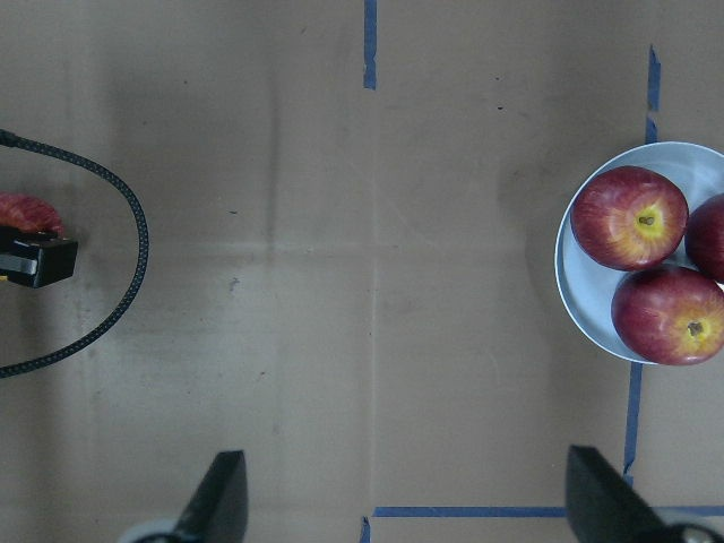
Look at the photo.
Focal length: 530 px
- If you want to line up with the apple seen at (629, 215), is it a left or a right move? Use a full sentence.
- From the hand's current position, the apple seen at (629, 215) is to the right.
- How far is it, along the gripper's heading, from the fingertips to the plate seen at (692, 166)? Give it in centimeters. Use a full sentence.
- The approach depth from the fingertips to the plate seen at (692, 166) is about 28.8cm.
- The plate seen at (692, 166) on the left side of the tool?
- No.
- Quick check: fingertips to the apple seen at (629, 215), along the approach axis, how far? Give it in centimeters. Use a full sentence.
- In the pointing direction, the distance still to close between the jaws and the apple seen at (629, 215) is 22.6cm.
